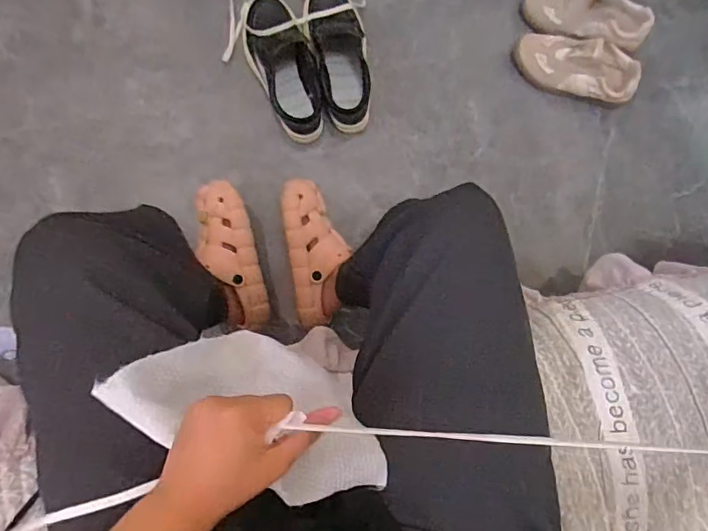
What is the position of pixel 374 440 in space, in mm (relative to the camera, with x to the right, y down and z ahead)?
(17, 142, 393)

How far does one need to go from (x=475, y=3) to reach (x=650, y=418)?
82.3 cm

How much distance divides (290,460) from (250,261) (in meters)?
0.508

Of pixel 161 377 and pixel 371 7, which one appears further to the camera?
pixel 371 7

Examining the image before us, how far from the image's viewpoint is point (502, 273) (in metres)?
0.446

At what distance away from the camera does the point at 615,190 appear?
3.029 ft

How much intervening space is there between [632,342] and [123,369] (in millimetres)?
464

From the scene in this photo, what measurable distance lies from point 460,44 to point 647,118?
1.238ft

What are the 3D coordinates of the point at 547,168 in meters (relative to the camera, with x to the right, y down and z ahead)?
(0.347, -0.172, 0.881)

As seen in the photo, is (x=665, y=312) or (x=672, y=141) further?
(x=672, y=141)

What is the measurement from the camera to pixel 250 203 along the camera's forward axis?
928mm

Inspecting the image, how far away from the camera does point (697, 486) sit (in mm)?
443

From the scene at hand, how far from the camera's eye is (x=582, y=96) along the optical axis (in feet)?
2.971

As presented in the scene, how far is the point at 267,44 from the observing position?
88.9cm

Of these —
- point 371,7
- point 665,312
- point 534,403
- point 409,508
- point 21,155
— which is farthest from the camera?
point 371,7

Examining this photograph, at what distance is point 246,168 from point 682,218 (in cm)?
82.0

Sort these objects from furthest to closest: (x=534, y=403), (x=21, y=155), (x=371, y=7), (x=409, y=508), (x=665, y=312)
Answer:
(x=371, y=7)
(x=21, y=155)
(x=665, y=312)
(x=534, y=403)
(x=409, y=508)

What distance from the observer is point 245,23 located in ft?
2.983

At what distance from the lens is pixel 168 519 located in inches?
11.50

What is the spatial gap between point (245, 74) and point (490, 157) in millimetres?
460

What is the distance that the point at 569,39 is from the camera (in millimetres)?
911

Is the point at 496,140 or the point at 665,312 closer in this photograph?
the point at 665,312

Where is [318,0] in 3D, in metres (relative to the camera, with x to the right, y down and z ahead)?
(-0.058, -0.457, 0.915)
